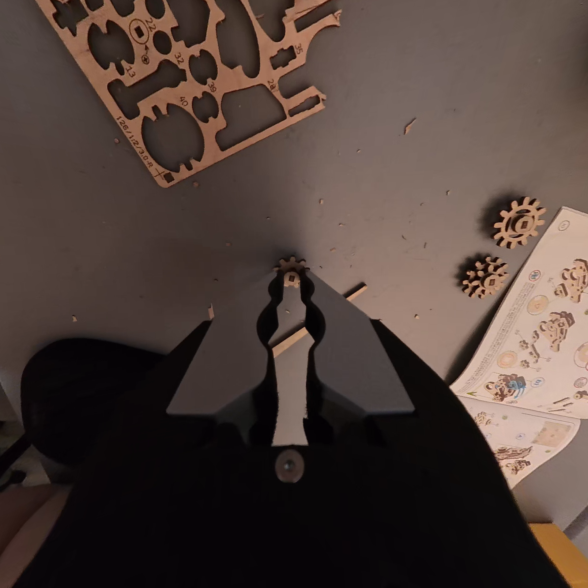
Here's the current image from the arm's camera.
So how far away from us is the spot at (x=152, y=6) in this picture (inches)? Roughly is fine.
4 inches
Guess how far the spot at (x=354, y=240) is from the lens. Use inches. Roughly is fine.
6 inches
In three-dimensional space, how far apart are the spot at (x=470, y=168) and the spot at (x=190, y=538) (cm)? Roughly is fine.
19 centimeters
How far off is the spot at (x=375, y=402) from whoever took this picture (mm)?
66 millimeters
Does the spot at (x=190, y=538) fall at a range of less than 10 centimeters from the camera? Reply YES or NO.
YES
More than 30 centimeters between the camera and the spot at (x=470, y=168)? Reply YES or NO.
NO
